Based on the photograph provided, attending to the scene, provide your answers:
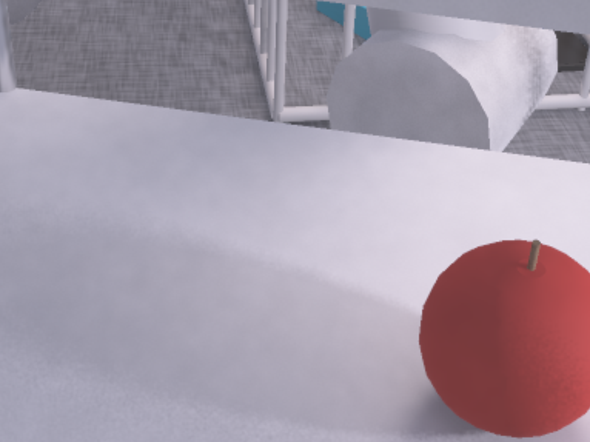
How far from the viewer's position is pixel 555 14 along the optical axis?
202mm

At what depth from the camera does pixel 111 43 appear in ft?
2.95

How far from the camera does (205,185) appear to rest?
0.44m

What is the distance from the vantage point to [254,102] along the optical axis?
83.4 centimetres

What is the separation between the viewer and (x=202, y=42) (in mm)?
908

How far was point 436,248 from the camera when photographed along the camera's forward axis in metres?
0.41
